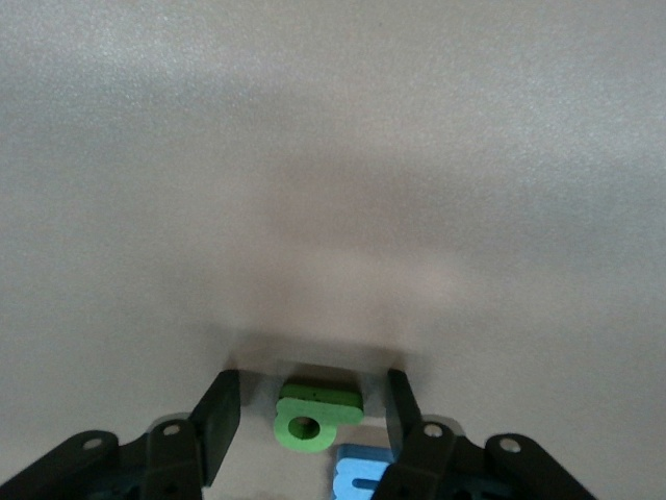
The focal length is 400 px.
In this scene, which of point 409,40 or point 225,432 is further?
point 225,432

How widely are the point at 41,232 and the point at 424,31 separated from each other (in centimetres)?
14.2

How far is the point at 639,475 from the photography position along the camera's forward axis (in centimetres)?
16.1

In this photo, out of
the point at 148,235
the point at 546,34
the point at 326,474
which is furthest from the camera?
the point at 326,474

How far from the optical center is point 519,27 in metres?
0.116

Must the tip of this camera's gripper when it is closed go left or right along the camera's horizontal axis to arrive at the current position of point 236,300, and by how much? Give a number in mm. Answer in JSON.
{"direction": "left", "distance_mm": 25}

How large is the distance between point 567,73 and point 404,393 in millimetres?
114

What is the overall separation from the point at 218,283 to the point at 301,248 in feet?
0.107

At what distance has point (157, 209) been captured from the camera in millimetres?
135

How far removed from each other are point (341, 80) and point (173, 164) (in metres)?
0.060

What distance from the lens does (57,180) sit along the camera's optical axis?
0.133 m

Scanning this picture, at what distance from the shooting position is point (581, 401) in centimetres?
15.2

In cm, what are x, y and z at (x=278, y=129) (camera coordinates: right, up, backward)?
(-1.8, 3.9, -12.6)

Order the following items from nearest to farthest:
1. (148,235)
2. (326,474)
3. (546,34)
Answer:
1. (546,34)
2. (148,235)
3. (326,474)

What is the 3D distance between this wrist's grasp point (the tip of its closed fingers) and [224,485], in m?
0.051

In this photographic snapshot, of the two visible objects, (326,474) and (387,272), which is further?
(326,474)

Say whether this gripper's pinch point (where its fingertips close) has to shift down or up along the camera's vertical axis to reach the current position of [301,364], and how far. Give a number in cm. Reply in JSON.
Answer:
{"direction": "up", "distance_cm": 2.1}

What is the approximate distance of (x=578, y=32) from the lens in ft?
0.381

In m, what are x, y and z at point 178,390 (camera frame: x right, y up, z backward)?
(-0.061, -0.052, -0.155)

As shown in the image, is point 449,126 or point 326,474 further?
point 326,474

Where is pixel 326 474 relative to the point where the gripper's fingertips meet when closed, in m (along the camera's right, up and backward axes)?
(0.006, -0.029, -0.001)

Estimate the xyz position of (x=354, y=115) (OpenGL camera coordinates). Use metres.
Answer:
(0.006, 0.043, -0.125)

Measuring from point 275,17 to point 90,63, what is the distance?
5.9cm

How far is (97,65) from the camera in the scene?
0.122m

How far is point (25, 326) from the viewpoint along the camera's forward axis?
14.9 centimetres

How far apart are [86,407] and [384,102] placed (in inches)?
6.32

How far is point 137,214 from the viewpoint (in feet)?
0.445
